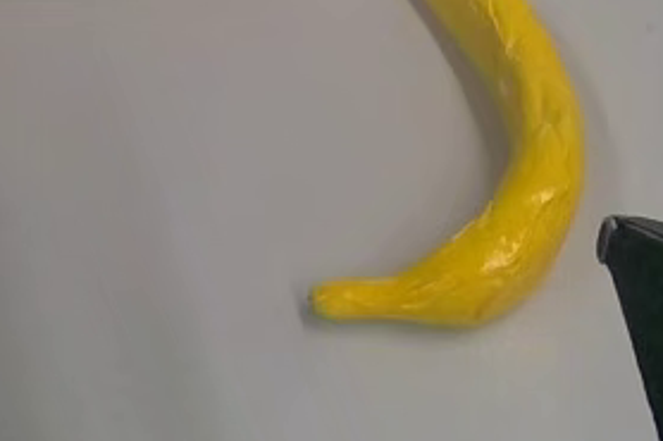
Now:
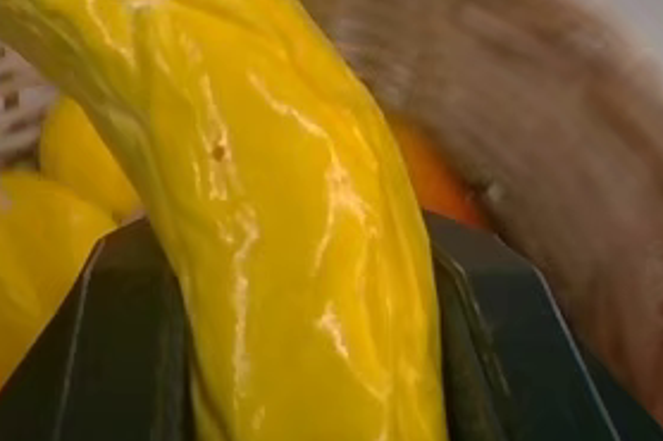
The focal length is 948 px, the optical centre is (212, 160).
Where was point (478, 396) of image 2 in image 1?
on the gripper
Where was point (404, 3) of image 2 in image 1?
out of view
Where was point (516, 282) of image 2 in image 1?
on the gripper
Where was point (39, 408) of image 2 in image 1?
on the gripper
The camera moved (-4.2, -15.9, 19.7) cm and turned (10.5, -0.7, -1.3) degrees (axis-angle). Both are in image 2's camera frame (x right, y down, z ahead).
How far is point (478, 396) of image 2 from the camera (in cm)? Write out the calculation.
In image 1: it moves with the camera, so can't triangulate
Estimated depth ≈ 6.3 cm
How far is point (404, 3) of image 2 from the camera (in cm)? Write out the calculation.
In image 1: out of view, so can't triangulate
Estimated depth ≈ 24.9 cm
